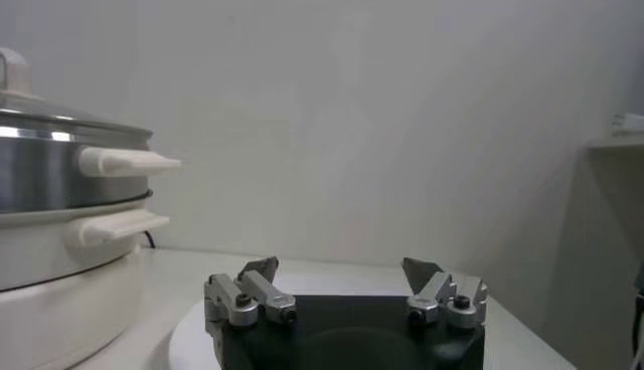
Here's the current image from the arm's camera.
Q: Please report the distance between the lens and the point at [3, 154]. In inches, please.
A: Approximately 8.9 inches
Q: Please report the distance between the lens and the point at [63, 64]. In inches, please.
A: Approximately 25.3 inches
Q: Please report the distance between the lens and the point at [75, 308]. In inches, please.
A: Approximately 11.1 inches
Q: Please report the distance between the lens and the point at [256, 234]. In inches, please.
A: Approximately 25.9 inches
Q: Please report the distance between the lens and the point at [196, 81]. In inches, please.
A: Approximately 25.2 inches
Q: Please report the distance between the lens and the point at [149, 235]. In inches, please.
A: Approximately 26.2 inches
